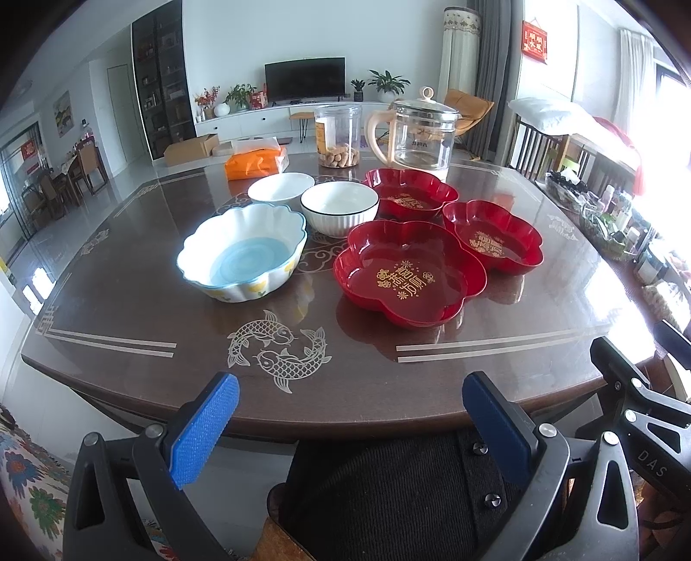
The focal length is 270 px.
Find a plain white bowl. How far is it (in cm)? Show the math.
Pixel: (334, 207)
Edges: (302, 209), (377, 209)
Span in the image = 377 - 302 = 75 px
Physical span ~ 10.2 cm
Depth = focal length * physical span / span in the image = 270 * 10.2 / 75 = 36.7 cm
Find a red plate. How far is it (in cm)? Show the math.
Pixel: (411, 271)
Edges: (347, 240), (464, 298)
Span in the image = sqrt((464 - 347)**2 + (298 - 240)**2) = 131 px
Physical span ~ 16.3 cm
Depth = focal length * physical span / span in the image = 270 * 16.3 / 131 = 33.6 cm
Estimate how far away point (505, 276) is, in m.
0.345
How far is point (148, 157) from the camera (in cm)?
261.8
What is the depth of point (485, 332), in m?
0.281
